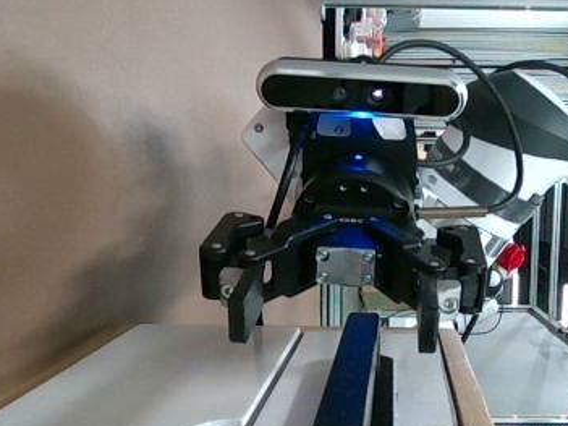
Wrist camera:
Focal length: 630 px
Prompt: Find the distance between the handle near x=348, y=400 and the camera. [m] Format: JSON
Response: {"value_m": 0.174}

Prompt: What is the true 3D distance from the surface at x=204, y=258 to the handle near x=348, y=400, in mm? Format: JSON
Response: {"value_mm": 164}

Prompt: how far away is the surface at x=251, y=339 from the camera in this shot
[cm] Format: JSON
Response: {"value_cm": 35.0}

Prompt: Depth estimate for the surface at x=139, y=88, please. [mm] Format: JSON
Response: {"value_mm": 438}

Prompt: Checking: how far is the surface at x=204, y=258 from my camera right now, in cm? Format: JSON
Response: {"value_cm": 32.5}

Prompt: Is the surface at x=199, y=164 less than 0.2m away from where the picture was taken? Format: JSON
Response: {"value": false}

